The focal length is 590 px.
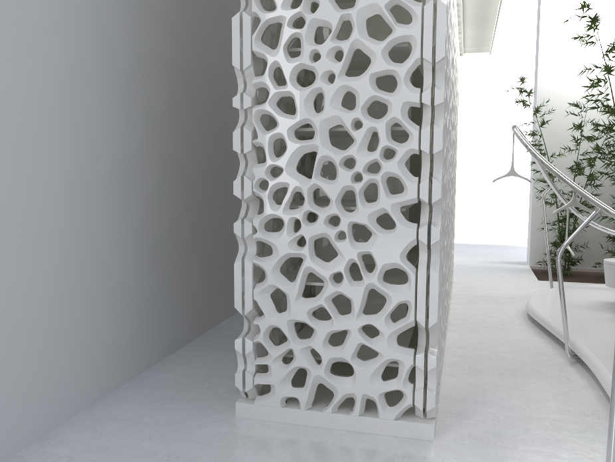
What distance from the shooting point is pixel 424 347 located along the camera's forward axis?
3507 millimetres

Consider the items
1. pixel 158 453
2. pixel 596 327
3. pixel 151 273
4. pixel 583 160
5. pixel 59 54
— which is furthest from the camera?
pixel 583 160

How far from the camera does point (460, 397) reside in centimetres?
414

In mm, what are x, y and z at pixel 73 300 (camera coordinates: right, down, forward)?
(-1494, 443, 3777)

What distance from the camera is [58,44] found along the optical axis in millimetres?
3553

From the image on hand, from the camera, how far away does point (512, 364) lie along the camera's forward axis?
483cm

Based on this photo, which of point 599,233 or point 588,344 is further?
point 599,233

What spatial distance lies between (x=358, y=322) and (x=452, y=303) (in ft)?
12.2

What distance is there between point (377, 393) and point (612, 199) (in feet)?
23.9

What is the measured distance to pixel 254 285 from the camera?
372 cm

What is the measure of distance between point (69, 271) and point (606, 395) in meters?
3.77

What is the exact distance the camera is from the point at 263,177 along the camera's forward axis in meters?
3.58

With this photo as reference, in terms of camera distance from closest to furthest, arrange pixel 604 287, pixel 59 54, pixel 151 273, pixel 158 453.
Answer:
1. pixel 158 453
2. pixel 59 54
3. pixel 151 273
4. pixel 604 287

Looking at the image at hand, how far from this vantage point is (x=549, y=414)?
3.85 meters

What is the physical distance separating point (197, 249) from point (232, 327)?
95 cm

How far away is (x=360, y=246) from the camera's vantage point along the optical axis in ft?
11.5

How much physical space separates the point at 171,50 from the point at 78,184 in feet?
5.45

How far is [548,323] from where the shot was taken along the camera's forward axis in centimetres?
560

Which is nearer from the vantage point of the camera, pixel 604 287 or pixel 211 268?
pixel 211 268

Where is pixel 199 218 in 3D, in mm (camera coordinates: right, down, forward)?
(-1012, -121, 5500)

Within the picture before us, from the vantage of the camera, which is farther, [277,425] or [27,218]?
[277,425]

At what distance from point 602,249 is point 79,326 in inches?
324

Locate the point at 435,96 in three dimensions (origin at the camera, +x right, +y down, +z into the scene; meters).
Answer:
(0.72, -0.75, 3.27)
